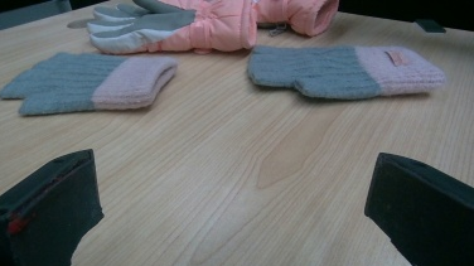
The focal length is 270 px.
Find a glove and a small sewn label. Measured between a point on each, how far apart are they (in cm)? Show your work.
Glove: pixel (85, 82), depth ≈ 25.2 cm
Small sewn label: pixel (400, 59), depth ≈ 25.2 cm
Difference in the image plane ≈ 29.3 cm
Depth difference = 25.2 - 25.2 = 0.0 cm
Total distance = sqrt(difference in the image plane^2 + depth difference^2) = sqrt(29.3^2 + 0.0^2) = 29.3 cm
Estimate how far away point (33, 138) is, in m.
0.209
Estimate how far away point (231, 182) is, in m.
0.168
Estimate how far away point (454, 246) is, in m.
0.062
